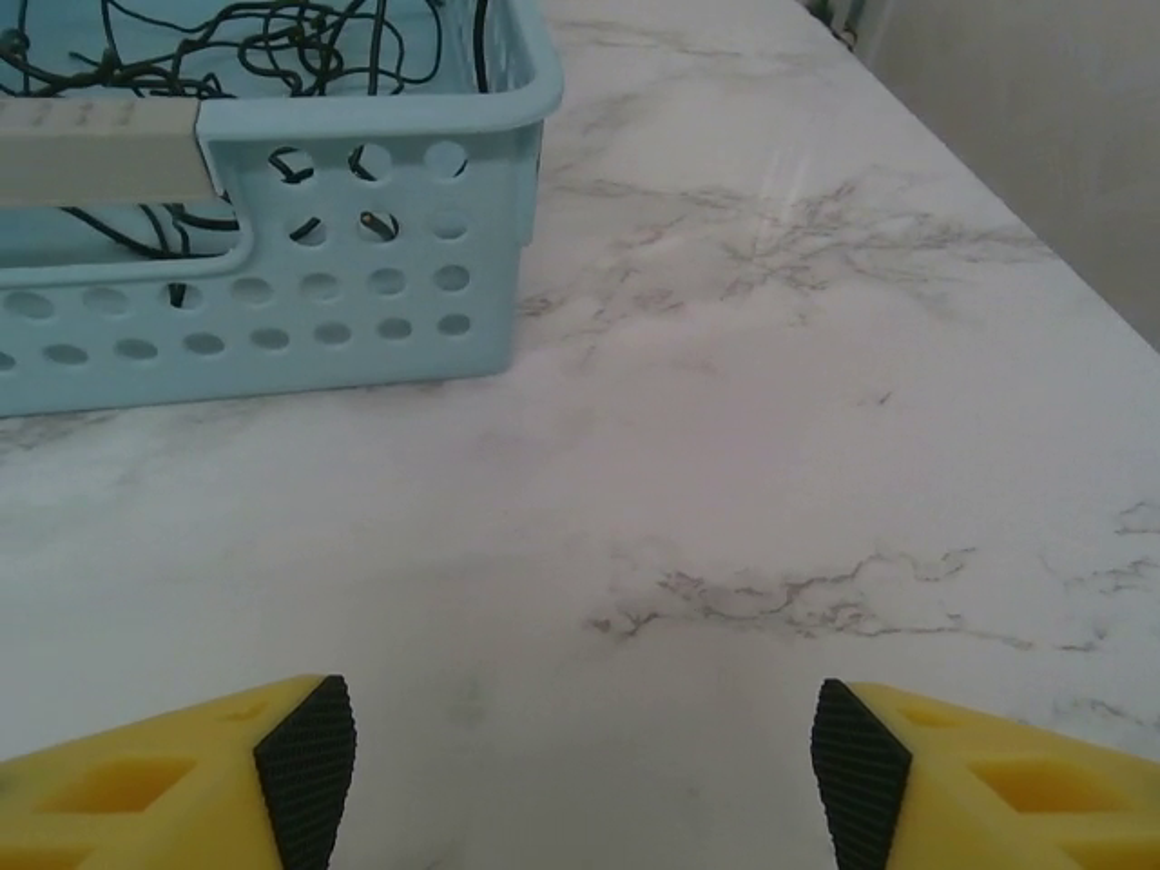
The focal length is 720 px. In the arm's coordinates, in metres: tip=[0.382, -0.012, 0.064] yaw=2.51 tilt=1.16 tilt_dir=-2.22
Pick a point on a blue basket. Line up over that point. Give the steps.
Blue basket: at (332, 307)
Going straight down, the gripper lands at: (568, 814)
Offset right in the image ~ -0.057 m
Offset up in the image ~ 0.095 m
Image right, in the arm's axes = (cos(yaw), sin(yaw)) = (cos(2.51), sin(2.51)) = (-0.807, 0.590)
Image up, in the arm's axes = (-sin(yaw), cos(yaw)) = (-0.590, -0.807)
Move = offset right * image right + offset up * image up = -0.057 * (-0.807, 0.590) + 0.095 * (-0.590, -0.807) = (-0.010, -0.110) m
Target = tip + move = (0.382, -0.012) + (-0.010, -0.110) = (0.372, -0.122) m
Distance to move = sqrt((-0.010)**2 + (-0.110)**2) = 0.110 m
Lined up to begin with (within 0.02 m)? 0.110 >= 0.02, so no
